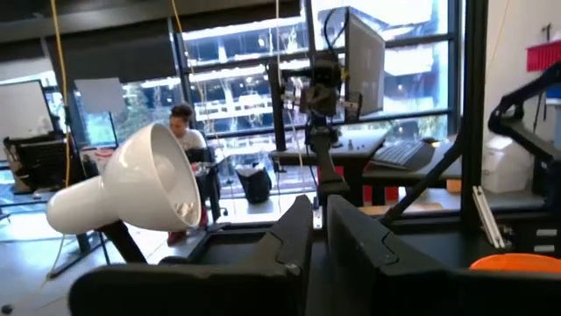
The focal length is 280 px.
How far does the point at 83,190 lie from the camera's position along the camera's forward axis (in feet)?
1.00

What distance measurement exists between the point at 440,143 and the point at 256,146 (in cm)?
236.6

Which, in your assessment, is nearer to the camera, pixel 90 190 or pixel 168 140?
pixel 90 190

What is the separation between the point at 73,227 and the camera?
31.1 cm

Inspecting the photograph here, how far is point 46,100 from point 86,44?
2.571 ft

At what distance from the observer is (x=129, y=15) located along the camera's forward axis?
315.2cm

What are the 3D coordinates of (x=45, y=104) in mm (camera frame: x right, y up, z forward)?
(-2596, 609, 3063)

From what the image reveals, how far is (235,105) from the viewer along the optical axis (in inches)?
134.32

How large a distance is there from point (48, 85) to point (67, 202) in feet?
13.21

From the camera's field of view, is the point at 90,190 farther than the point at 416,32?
No

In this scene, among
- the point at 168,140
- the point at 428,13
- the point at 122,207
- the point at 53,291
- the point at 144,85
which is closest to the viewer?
the point at 122,207

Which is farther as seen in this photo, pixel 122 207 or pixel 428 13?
pixel 428 13

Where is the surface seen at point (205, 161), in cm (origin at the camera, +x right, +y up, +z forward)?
(-63.0, -1.0, 230.8)

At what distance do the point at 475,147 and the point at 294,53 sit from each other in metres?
2.85

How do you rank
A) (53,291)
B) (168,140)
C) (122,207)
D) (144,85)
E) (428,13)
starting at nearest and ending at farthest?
(122,207), (168,140), (53,291), (428,13), (144,85)

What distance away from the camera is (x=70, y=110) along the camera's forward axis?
3395mm

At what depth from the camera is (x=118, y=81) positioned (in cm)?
304.8

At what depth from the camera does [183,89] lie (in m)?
3.38

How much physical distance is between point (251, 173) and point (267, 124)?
63.5 cm

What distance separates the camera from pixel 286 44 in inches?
127.56

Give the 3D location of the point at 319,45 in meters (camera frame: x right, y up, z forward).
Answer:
(0.414, 1.312, 3.217)

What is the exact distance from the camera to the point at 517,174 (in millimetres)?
2820

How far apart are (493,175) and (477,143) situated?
2743mm
